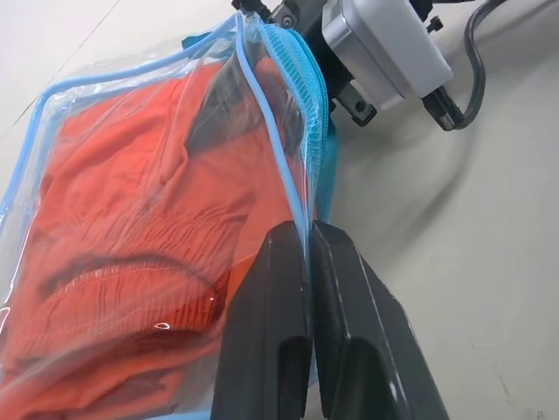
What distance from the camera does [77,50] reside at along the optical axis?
416 mm

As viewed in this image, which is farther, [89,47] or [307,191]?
[89,47]

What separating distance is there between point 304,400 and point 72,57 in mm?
481

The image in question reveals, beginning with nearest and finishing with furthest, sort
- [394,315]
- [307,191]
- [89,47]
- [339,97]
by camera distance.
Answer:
[394,315] → [307,191] → [339,97] → [89,47]

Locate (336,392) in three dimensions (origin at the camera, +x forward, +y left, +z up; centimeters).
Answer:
(6.4, -1.1, -3.4)

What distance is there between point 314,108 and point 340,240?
0.164 ft

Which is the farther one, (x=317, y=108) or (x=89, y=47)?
(x=89, y=47)

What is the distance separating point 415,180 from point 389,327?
16.0 centimetres

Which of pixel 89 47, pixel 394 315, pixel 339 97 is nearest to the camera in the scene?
pixel 394 315

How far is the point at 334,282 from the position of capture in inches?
2.68

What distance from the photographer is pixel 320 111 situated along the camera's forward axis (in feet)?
0.364

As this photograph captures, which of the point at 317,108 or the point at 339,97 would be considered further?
the point at 339,97

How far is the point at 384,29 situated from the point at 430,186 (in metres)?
0.113

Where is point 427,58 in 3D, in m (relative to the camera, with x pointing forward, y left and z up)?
(0.118, -0.052, 0.053)

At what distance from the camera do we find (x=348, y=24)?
4.56 inches

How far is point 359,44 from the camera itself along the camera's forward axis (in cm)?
11.9

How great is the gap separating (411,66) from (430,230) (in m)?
0.100

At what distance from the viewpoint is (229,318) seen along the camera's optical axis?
64 millimetres

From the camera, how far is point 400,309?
2.58 inches

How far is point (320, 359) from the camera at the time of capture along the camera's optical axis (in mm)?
69

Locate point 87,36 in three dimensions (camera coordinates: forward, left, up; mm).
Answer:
(430, 241, 223)

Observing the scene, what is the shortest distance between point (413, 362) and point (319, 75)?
3.66 inches

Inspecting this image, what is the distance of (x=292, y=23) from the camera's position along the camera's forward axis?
0.504 feet
